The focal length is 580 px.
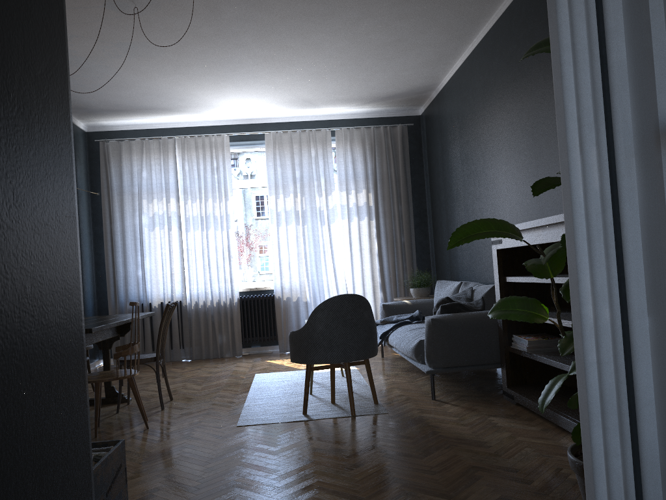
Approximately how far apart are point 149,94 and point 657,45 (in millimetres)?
6175

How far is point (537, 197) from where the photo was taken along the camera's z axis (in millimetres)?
4239

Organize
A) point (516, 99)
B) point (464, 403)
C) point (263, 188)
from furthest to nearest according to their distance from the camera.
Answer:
point (263, 188), point (516, 99), point (464, 403)

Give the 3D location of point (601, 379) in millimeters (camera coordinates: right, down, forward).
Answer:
(342, 153, 736)

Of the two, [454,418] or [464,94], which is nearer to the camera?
[454,418]

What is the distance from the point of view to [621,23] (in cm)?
72

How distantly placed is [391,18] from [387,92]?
196cm

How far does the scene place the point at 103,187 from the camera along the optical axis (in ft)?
23.3

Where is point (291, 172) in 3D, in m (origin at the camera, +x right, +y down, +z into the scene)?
(-0.53, -1.10, 7.29)

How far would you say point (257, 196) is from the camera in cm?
763

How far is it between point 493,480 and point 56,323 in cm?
191

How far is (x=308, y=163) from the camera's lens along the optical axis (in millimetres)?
7290

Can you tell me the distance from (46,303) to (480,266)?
15.1 feet

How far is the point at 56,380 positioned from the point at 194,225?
224 inches

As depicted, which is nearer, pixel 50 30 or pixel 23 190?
pixel 23 190

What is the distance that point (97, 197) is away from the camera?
7272 mm

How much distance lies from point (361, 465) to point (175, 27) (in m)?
3.64

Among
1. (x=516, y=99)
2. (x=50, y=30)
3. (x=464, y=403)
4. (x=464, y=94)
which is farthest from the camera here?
(x=464, y=94)

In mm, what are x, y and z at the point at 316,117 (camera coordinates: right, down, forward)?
(-215, -1838, 7486)

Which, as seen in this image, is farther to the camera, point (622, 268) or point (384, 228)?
point (384, 228)

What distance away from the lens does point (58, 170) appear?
169 centimetres

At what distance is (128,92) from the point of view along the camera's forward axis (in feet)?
19.9

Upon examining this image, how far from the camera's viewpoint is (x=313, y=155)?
7308 millimetres
